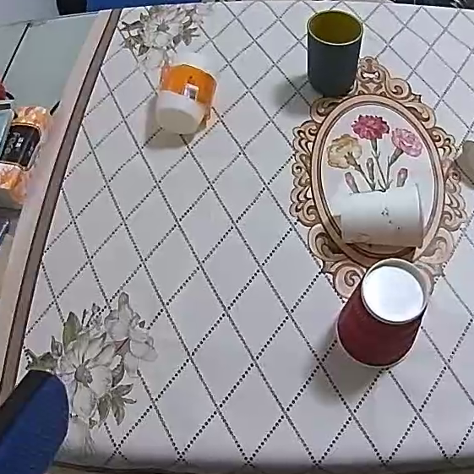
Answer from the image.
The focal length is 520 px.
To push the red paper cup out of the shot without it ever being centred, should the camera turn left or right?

left

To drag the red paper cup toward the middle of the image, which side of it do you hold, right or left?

left

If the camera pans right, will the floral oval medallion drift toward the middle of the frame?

yes

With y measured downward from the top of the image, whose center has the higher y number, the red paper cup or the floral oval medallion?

the red paper cup

